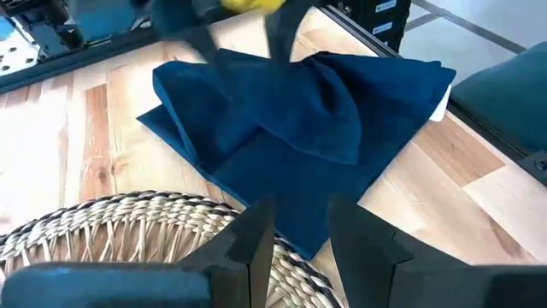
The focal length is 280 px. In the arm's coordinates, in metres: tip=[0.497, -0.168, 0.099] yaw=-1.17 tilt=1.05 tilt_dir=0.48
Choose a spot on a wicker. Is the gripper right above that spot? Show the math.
Wicker: at (284, 272)
Where the gripper would land: (311, 279)
Offset right in the image ≈ -0.018 m
Offset up in the image ≈ 0.004 m
Image right, in the arm's axes = (cos(yaw), sin(yaw)) = (cos(-1.17), sin(-1.17)) = (0.390, -0.921)
Image up, in the arm's axes = (-sin(yaw), cos(yaw)) = (0.921, 0.390)
Move = offset right × image right + offset up × image up = -0.018 × (0.390, -0.921) + 0.004 × (0.921, 0.390) = (-0.003, 0.018) m
New position = tip + move = (0.497, -0.168) + (-0.003, 0.018) = (0.494, -0.150) m
Length of the move = √((-0.003)² + 0.018²) = 0.018 m
Lined up (within 0.02 m)? 0.018 < 0.02, so yes
